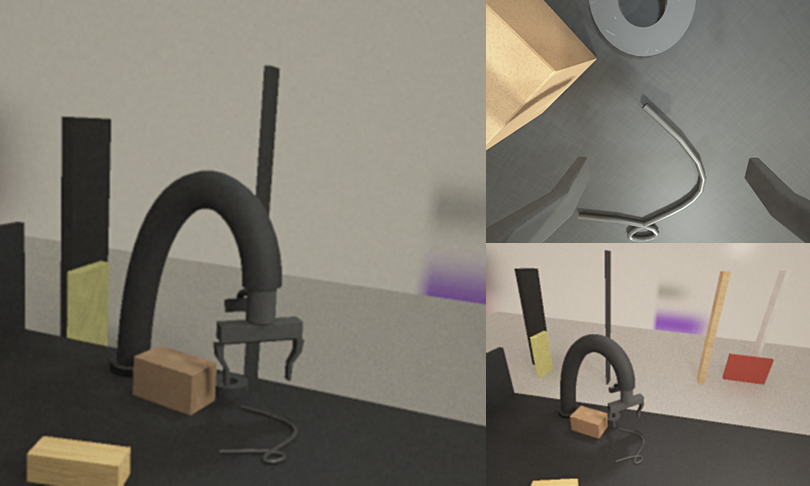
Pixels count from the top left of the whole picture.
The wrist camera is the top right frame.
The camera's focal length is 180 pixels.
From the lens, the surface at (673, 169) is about 19.4 cm away.
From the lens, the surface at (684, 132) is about 17.6 cm away.
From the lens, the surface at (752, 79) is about 15.5 cm away.
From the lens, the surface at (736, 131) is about 17.5 cm away.
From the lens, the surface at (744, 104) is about 16.4 cm away.
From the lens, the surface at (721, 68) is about 15.2 cm away.
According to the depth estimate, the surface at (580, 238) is 23.8 cm from the camera.
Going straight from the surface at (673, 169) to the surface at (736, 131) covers 7.4 cm.
